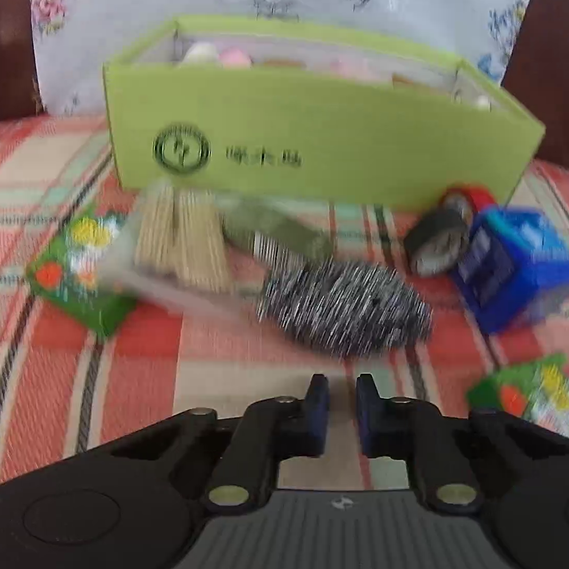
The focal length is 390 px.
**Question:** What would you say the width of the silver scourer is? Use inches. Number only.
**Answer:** 1.6

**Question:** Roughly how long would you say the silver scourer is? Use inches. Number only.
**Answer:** 3.1

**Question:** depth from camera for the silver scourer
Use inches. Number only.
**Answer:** 6.4

